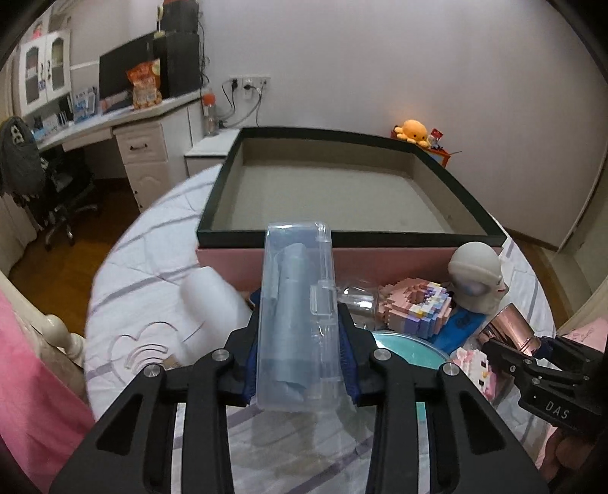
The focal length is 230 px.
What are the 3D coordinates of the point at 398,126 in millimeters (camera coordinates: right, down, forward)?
(596, -742, 1171)

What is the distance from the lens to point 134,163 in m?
0.880

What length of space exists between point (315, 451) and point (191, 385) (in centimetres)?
9.3

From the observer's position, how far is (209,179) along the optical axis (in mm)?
293

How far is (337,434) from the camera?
10.6 centimetres

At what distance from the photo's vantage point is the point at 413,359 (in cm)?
11.8

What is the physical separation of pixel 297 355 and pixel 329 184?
0.251 m

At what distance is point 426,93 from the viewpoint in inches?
38.87

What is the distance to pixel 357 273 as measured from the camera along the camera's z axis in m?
0.173

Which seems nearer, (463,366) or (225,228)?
(463,366)

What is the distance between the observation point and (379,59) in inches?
35.55

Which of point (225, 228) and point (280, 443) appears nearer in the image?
point (280, 443)

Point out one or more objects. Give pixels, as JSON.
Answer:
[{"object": "clear plastic case", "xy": [296, 315]}, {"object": "desk", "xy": [113, 121]}]

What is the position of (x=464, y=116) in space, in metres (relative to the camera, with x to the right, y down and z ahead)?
(1.046, -0.843, 1.020)

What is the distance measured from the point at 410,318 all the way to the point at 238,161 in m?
0.267

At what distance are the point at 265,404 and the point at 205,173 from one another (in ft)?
1.027

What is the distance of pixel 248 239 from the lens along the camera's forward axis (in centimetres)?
14.8

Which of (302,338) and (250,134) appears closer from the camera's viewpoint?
(302,338)
